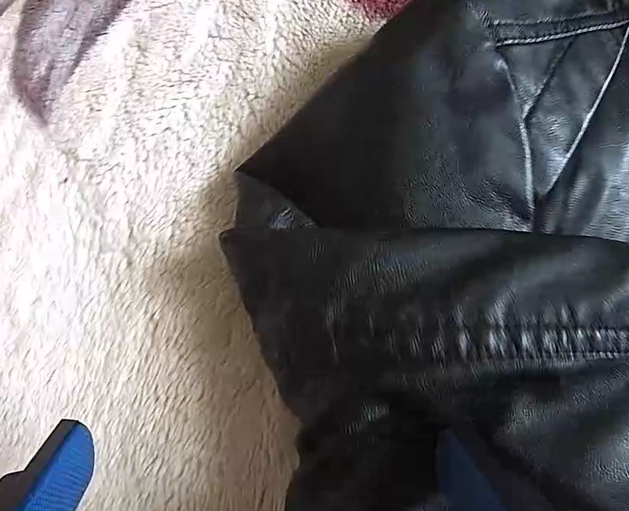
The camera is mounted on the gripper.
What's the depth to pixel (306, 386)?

12.2 centimeters

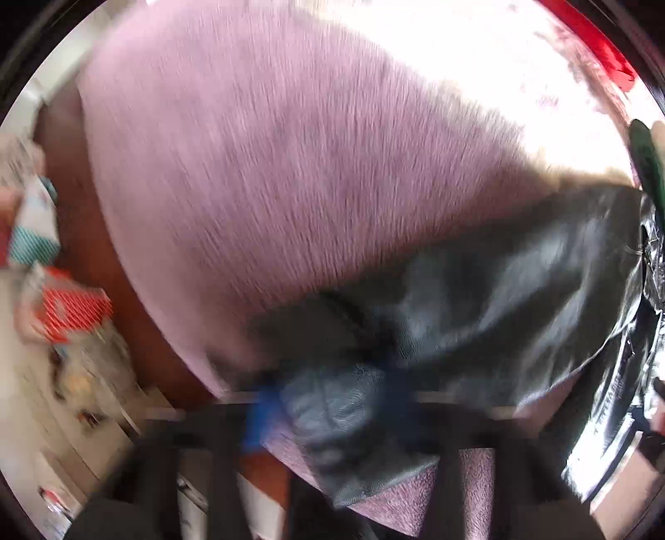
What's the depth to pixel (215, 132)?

11.5 centimeters

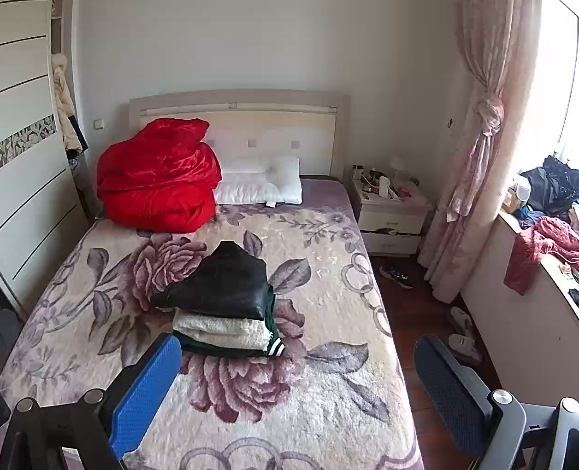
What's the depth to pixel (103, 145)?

130.9 centimeters

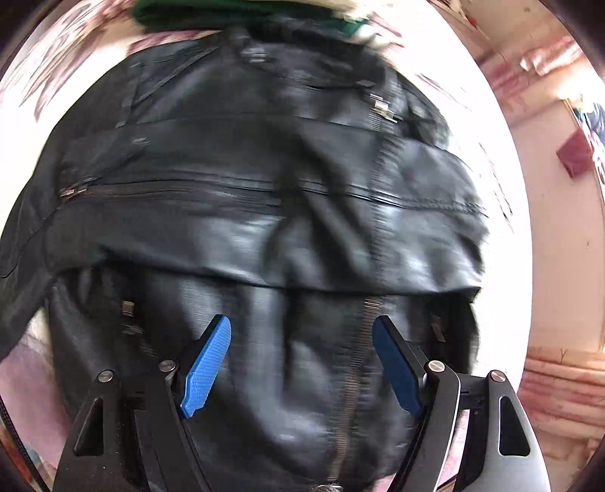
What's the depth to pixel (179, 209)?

14.7 centimeters

